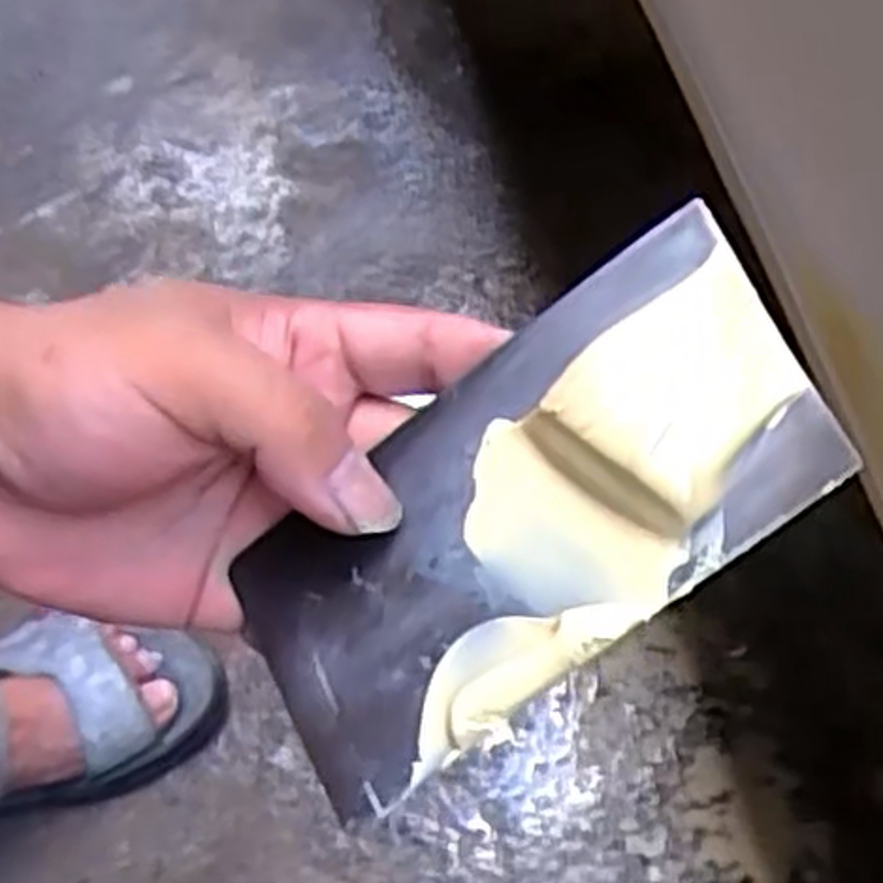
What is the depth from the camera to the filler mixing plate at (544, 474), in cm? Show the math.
Opposite edges: (278, 693), (779, 331)
Physical span across the view ≈ 13.2 cm
Apparent span = sqrt((779 - 278)^2 + (693 - 331)^2) = 618 px
Focal length ≈ 1220 px
Distance from the camera = focal length * physical span / apparent span = 1220 * 13.2 / 618 = 26.1 cm
